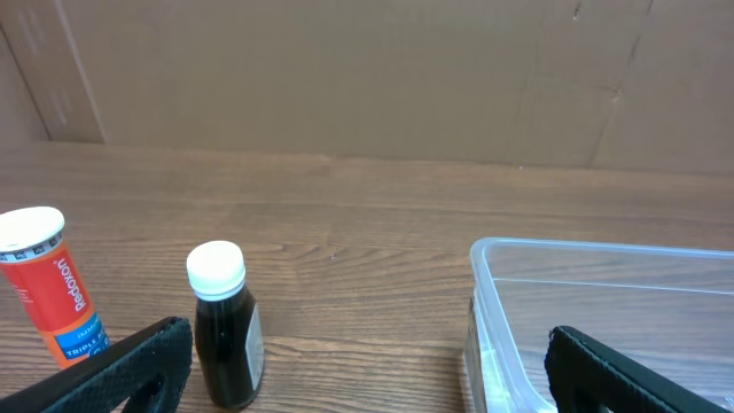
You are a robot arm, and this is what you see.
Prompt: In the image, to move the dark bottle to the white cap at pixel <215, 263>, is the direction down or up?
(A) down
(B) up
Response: (B)

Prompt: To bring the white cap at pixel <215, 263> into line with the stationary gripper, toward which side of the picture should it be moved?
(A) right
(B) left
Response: (A)

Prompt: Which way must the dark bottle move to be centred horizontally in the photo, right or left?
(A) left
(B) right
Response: (B)

